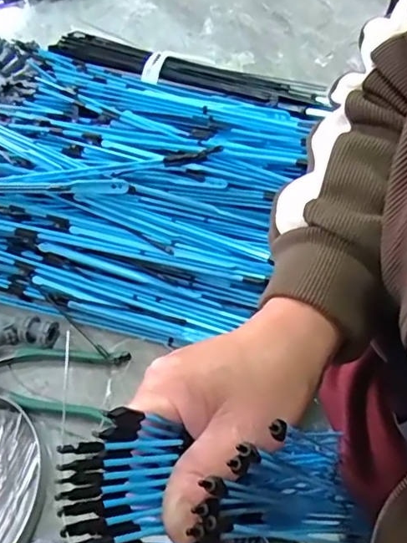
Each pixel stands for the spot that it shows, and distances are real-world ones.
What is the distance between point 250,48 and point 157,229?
33.5 centimetres

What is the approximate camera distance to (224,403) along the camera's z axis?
0.804 feet

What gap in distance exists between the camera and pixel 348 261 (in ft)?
0.94

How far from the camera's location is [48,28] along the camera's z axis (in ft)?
2.42

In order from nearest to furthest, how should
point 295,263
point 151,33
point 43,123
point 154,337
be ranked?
point 295,263 → point 154,337 → point 43,123 → point 151,33

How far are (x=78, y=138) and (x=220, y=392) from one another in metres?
0.34

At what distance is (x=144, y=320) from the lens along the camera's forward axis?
1.543 feet

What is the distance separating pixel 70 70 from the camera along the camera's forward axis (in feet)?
1.86

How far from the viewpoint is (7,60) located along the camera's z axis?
67.6 cm

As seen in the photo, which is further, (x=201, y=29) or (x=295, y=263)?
(x=201, y=29)

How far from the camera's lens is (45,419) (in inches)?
17.64

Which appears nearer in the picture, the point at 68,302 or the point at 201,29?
the point at 68,302

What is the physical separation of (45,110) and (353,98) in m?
0.34

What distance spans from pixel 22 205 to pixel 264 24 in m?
0.41

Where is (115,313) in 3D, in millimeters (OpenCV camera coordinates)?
(-74, 35, 472)

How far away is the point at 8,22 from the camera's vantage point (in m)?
0.80

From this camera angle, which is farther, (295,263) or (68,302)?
(68,302)

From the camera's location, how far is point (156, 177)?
1.551 feet

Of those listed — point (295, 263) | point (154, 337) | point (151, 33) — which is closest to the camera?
point (295, 263)

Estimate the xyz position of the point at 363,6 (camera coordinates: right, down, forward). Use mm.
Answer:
(205, -341, 704)

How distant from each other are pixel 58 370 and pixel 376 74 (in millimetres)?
331

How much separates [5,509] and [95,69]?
419mm

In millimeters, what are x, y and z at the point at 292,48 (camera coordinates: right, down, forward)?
(109, -275, 673)
